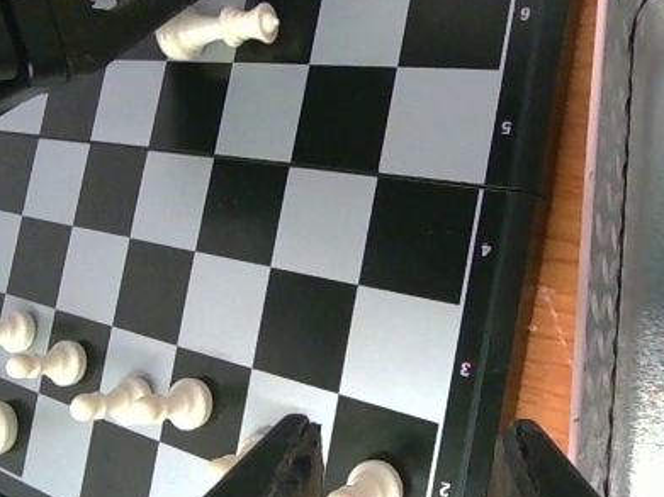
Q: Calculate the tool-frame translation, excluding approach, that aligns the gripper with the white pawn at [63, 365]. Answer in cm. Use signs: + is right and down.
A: [-12.2, 7.8]
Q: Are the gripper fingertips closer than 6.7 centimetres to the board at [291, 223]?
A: no
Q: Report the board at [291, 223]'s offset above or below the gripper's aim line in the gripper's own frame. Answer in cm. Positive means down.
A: 2.2
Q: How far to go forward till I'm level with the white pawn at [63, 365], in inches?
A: 4.3
